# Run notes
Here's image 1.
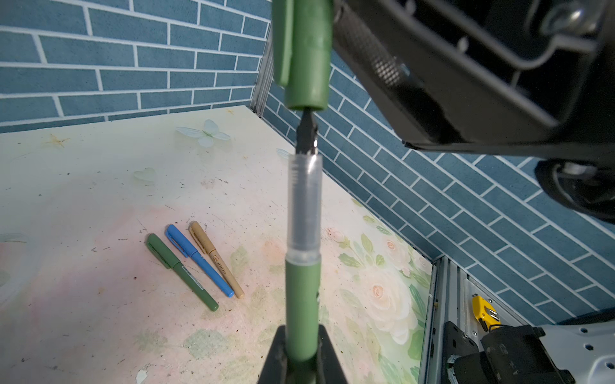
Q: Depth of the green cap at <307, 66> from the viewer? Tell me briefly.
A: It's 5.6 cm away.
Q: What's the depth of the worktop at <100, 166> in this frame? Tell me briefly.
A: The camera is 34.5 cm from the worktop at <100, 166>.
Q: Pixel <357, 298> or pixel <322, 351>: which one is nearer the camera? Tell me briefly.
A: Pixel <322, 351> is nearer.
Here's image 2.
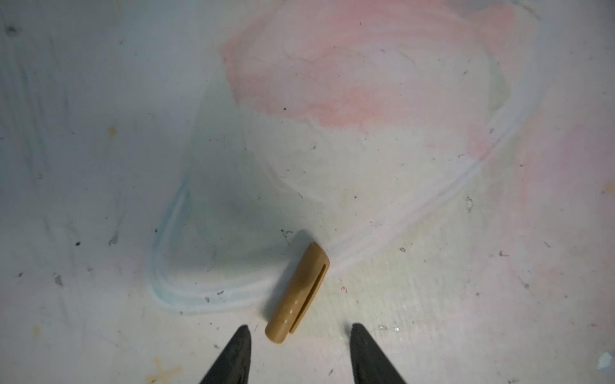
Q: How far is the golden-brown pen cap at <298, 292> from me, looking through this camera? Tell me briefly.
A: Maybe 12.4 cm.
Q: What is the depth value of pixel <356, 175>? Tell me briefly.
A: About 12.5 cm.
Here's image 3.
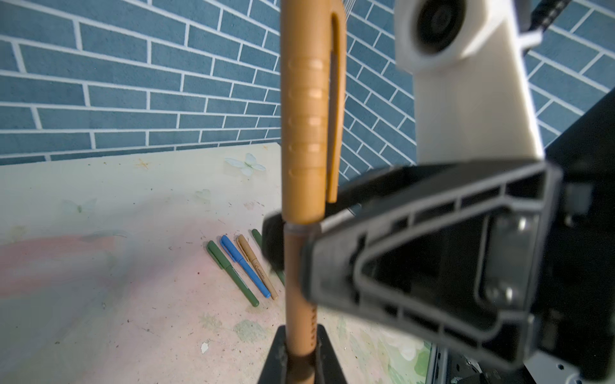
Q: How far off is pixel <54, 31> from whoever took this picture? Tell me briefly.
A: It's roughly 28.6 cm from the lens.
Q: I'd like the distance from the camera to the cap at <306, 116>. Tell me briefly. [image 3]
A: That's 5.5 cm.
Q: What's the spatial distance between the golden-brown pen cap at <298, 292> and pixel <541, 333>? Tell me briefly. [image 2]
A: ~15.7 cm
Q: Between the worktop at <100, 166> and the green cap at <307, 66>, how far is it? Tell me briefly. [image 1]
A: It comes to 43.5 cm.
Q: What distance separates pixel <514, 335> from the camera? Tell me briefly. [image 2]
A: Around 13.6 cm.
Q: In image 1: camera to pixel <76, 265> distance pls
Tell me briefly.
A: I'd say 25.6 cm.
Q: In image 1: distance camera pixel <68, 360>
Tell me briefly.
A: Estimated at 20.8 cm.
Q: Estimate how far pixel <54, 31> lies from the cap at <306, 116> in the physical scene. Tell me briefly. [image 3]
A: Roughly 44.6 cm in a straight line.
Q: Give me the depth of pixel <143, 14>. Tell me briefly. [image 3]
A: It's roughly 33.6 cm from the lens.
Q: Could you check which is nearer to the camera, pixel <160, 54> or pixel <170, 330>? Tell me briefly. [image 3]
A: Should be pixel <170, 330>.
